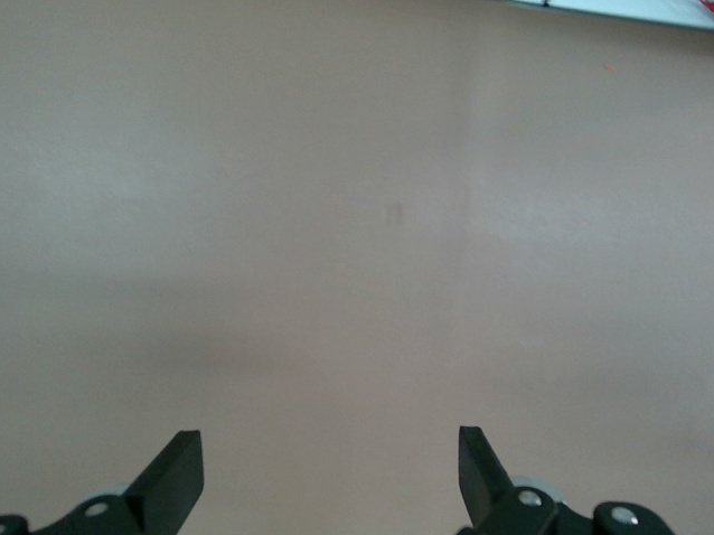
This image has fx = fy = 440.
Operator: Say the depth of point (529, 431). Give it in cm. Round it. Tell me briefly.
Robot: About 59 centimeters from the camera.
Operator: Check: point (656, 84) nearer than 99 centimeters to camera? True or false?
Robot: true
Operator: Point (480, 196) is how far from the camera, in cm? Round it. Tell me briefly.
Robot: 56 centimeters from the camera.
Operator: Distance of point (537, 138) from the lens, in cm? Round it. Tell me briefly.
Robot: Depth: 56 centimeters.
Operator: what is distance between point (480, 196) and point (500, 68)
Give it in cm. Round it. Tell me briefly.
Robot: Estimated: 16 centimeters.
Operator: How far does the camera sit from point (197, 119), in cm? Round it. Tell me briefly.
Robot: It's about 55 centimeters away.
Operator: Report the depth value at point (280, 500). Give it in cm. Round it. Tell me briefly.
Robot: Close to 58 centimeters.
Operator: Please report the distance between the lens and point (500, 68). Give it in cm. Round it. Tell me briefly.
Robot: The depth is 55 centimeters.
